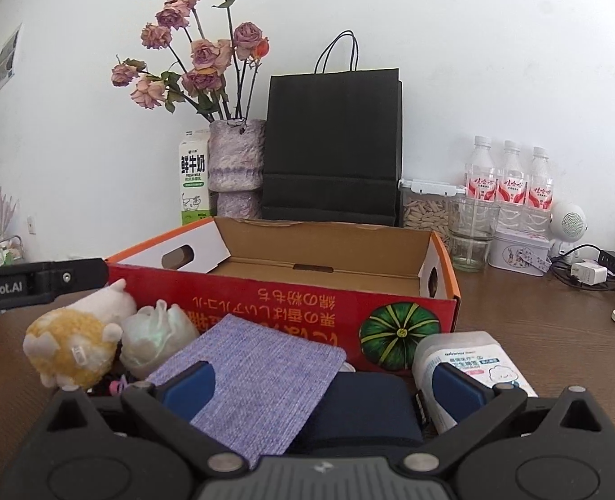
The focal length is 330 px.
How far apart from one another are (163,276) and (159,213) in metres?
0.693

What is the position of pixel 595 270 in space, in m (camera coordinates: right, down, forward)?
(0.489, 0.018, 0.411)

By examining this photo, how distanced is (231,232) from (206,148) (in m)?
0.293

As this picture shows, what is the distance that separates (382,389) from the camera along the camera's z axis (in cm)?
18.6

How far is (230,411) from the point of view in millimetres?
160

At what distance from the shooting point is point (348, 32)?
597 millimetres

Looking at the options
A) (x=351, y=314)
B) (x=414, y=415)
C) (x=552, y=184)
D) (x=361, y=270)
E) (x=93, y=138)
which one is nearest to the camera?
(x=414, y=415)

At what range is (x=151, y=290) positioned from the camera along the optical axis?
0.281 metres

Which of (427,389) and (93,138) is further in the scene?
(93,138)

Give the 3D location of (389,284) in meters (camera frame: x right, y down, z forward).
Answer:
(0.107, 0.044, 0.424)

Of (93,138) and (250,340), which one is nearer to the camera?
(250,340)

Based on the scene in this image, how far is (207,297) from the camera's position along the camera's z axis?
26.5 centimetres

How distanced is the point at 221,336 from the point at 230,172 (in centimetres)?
49.0

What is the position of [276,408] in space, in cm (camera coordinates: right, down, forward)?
(-1.7, 8.3, 16.3)

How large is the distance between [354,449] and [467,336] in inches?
4.86

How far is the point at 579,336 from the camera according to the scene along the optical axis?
27.9 cm

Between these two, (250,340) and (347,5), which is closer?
(250,340)

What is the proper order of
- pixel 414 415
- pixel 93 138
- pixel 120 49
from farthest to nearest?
1. pixel 93 138
2. pixel 120 49
3. pixel 414 415

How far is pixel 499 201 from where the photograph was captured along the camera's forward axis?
1.792 feet

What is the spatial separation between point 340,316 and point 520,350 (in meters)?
0.191

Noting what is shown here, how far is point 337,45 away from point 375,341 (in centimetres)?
62.3

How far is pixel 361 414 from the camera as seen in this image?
164mm

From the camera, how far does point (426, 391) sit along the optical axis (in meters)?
0.184
